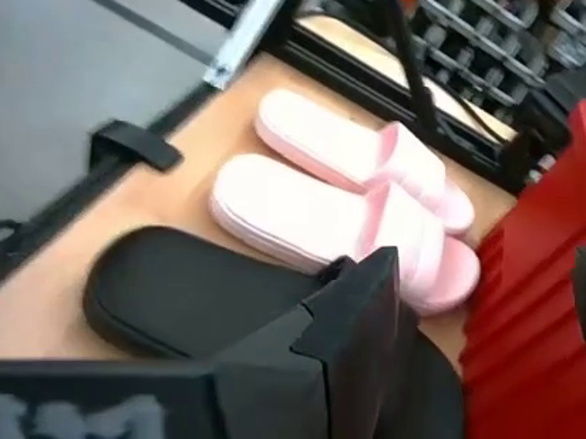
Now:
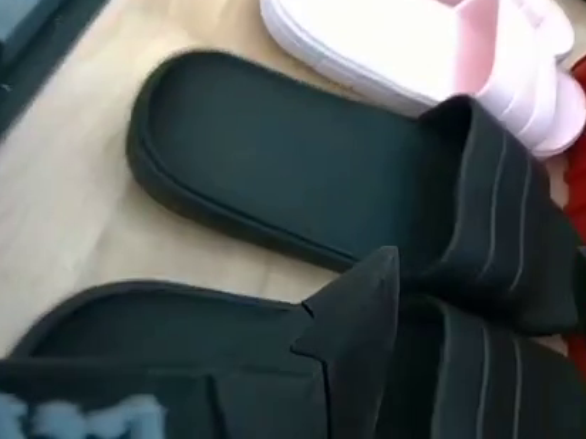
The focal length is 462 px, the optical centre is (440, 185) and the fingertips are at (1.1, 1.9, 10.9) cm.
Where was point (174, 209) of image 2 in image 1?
[106, 340]
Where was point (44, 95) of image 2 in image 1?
[36, 257]
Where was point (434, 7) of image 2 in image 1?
[346, 196]
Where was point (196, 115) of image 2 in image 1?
[137, 269]
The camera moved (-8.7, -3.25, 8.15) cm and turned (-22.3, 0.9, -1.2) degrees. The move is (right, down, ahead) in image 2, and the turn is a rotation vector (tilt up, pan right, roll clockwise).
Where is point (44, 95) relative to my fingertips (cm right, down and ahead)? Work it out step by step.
Same point in image 1: (36, 257)
Lens distortion: small, but the parallax is too slight for a reliable depth
Depth ≈ 19.0 cm
Right of the camera ≈ -16.5 cm
Down from the camera ≈ -3.8 cm
From the fingertips = (right, down, depth) - fingertips = (-16.5, -3.8, 19.0) - (1.1, 1.9, 10.9) = (-17.6, -5.7, 8.1) cm
If I closed now, would that point be between the fingertips? no
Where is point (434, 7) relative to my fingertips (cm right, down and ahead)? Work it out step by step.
Same point in image 1: (346, 196)
Lens distortion: small
Corrected for the turn = (346, 196) rotated by (22.3, -0.9, 1.2) degrees = (333, 6)
Shift in x = 333 - 434 = -101 px
Pixels from centre = 333 - 440 = -107 px
Depth = (focal length * move right - pixels from centre * move ahead) / shift = (462 * (-8.7) - (-107) * 8.15) / (-101) = (-4019.4 - (-872.05)) / (-101) = -3147.35 / (-101) = 31.2 cm
Right of the camera = (x - centre x) * depth / focal length = (434 - 440) * 31.2 / 462 = -0.4 cm
Down from the camera = (y - centre y) * depth / focal length = (7 - 185) * 31.2 / 462 = -12.0 cm
From the fingertips = (right, down, depth) - fingertips = (-0.4, -12.0, 31.2) - (1.1, 1.9, 10.9) = (-1.5, -13.9, 20.3) cm
If I closed now, would that point be between the fingertips? no
